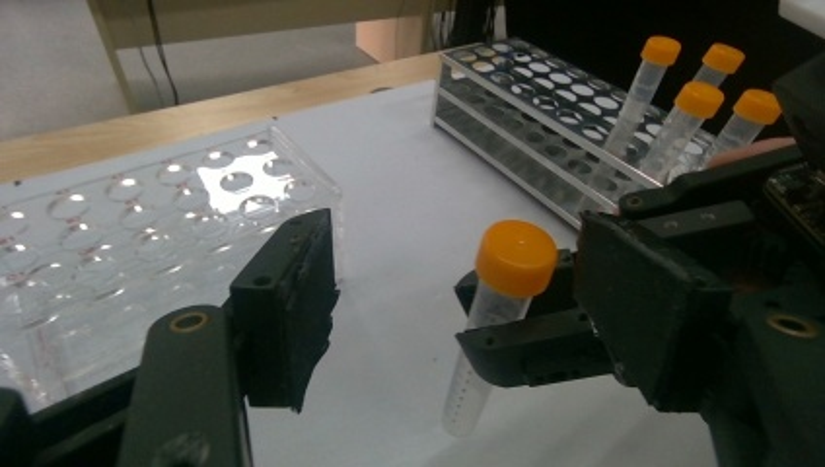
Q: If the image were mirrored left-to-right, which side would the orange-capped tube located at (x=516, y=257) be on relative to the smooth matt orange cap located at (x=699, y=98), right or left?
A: right
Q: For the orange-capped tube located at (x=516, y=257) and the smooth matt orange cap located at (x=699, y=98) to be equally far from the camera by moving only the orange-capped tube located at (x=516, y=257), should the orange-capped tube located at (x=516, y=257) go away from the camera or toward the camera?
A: away from the camera
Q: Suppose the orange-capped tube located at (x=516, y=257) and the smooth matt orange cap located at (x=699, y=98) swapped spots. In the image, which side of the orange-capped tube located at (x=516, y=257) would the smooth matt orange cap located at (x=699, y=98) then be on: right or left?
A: left
